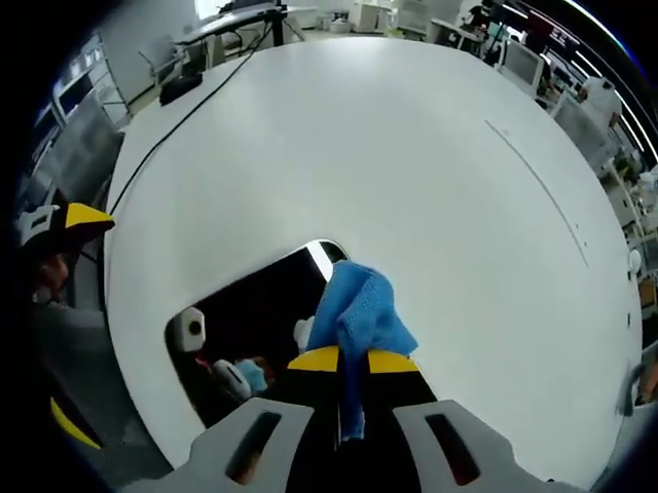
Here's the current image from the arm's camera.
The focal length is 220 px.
I'd like the distance from the camera to point (398, 216).
=> 17.0 cm.
I'd like the distance from the camera to point (293, 365).
=> 8.3 cm.
I'd like the distance from the camera to point (326, 349).
=> 9.8 cm.
I'd like the distance from the camera to point (455, 154).
=> 20.7 cm.
I'd like the distance from the camera to point (425, 313).
=> 14.3 cm.
I'd like the distance from the camera to point (359, 72).
=> 27.1 cm.
